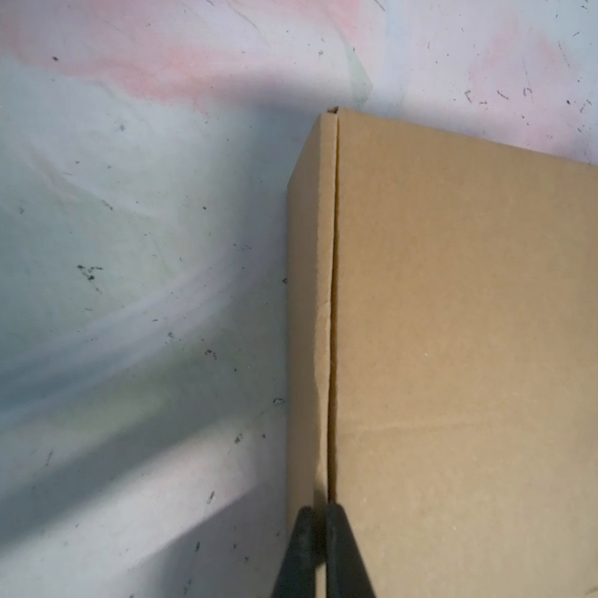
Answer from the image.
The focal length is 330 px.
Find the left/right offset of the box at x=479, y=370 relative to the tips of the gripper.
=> right 6.1 cm
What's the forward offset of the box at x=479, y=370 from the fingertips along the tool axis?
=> approx. 4.3 cm
